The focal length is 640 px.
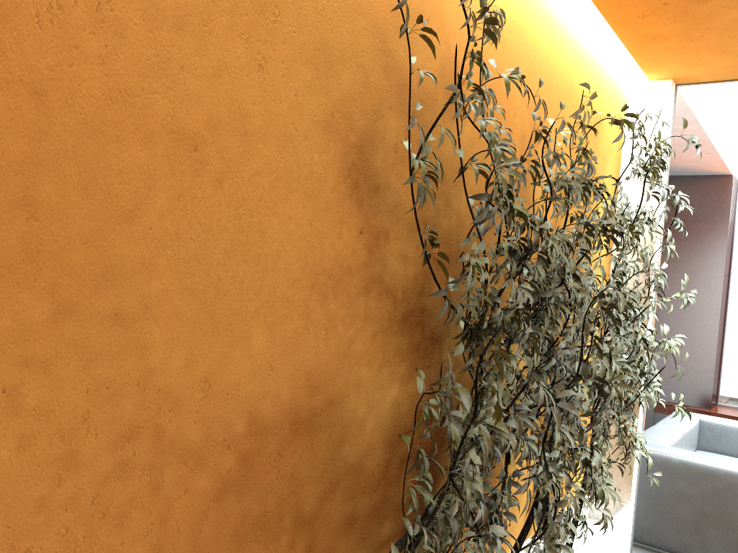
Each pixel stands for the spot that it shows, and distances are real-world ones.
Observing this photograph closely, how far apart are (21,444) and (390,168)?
48.9 inches

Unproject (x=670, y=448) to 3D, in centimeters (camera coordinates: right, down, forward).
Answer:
(202, 116, 428)

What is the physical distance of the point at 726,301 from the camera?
6.84 m

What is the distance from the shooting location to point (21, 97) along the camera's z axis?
1061 mm

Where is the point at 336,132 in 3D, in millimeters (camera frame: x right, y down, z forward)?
(-87, -389, 1731)

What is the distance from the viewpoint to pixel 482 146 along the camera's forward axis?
8.02 feet

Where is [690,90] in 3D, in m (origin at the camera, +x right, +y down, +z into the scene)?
(2.19, -1.27, 4.35)

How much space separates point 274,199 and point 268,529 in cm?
84

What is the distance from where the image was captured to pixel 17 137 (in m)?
1.06

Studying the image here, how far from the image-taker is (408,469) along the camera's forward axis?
2.18 metres

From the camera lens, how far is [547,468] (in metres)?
2.07

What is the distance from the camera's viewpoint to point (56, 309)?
1138mm

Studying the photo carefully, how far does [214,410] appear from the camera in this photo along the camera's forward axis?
1.46 meters

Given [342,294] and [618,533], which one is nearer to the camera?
[342,294]

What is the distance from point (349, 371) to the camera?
186 centimetres

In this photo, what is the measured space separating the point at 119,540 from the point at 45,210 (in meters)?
0.67

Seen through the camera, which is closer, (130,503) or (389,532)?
(130,503)

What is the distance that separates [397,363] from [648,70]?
2.74 meters

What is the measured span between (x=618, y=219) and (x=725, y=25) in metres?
1.14

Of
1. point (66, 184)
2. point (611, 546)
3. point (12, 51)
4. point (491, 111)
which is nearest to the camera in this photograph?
point (12, 51)

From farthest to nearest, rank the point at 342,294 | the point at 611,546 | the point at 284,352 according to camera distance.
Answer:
the point at 611,546 → the point at 342,294 → the point at 284,352

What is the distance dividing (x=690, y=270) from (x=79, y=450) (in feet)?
22.0

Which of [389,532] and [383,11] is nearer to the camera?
[383,11]
